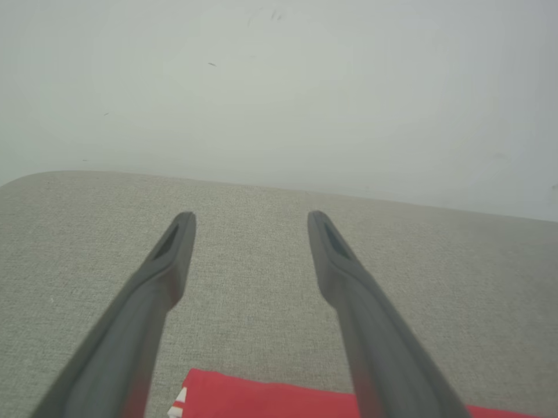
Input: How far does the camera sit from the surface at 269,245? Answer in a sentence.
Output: Relative to the camera, the surface at 269,245 sits at a depth of 34.0 centimeters.
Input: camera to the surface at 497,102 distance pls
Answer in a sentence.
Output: The range from the camera to the surface at 497,102 is 58.4 centimeters.
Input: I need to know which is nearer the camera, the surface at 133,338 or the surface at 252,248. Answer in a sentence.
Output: Between the surface at 133,338 and the surface at 252,248, the one that comes first in depth is the surface at 133,338.
